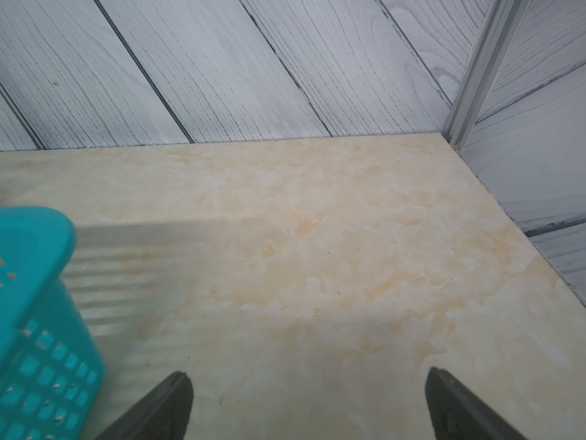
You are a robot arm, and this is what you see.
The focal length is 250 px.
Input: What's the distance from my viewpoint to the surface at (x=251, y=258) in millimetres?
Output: 231
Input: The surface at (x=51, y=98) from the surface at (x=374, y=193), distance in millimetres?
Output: 471
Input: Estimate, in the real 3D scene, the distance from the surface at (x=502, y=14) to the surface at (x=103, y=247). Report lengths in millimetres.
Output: 515
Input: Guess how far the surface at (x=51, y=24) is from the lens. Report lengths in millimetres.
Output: 339
